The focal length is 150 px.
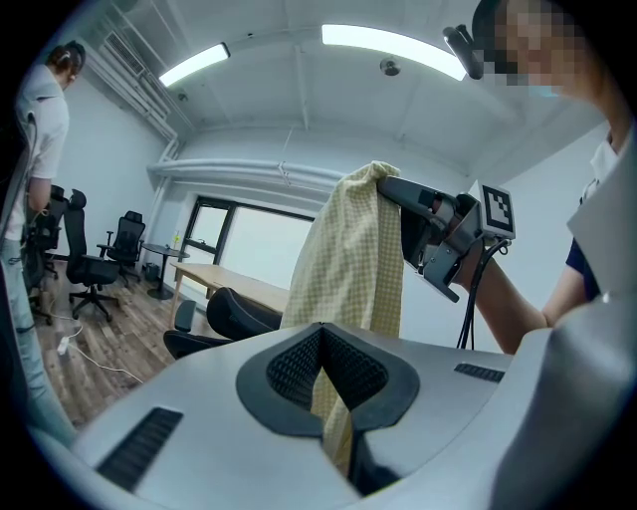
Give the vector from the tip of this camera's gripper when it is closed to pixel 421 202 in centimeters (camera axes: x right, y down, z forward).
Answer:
(12.1, -11.7, 5.5)

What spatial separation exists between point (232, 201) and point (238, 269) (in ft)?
4.07

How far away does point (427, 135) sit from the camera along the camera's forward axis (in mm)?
1738

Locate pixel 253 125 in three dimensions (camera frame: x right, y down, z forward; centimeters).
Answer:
(-123.7, -237.2, 215.2)

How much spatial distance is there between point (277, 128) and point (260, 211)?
4.957 feet

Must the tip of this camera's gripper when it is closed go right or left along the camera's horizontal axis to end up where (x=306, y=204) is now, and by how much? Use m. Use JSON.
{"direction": "left", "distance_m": 0.212}

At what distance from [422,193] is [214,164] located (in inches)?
96.93

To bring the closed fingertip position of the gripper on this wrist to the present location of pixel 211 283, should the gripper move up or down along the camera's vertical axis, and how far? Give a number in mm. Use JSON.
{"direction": "down", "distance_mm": 220}

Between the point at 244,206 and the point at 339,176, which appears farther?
the point at 244,206

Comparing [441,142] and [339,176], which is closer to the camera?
[339,176]

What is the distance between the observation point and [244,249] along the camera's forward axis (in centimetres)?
241.9

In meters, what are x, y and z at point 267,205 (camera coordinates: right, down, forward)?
(-0.856, -0.766, 2.304)

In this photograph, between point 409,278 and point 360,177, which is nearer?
point 360,177

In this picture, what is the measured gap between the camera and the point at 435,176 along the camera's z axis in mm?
1918

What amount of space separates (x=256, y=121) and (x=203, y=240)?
2509 millimetres

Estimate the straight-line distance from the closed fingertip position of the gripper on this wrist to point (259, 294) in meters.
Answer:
1.40

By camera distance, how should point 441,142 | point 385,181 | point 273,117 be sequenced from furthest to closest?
1. point 273,117
2. point 441,142
3. point 385,181

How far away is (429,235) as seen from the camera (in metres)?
0.19

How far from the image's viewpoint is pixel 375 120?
5.976 feet

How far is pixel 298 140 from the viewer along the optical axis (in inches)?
81.75

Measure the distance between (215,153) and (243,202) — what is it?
1149 millimetres

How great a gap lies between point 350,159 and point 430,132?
1.41m

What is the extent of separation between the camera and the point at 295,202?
2.12m

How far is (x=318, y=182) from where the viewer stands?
170.1 cm

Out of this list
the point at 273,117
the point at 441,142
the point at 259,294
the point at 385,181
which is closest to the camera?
the point at 385,181

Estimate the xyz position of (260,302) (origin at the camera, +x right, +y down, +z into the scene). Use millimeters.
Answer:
(-480, 397, 1129)

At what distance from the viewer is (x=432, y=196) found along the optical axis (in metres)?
0.16
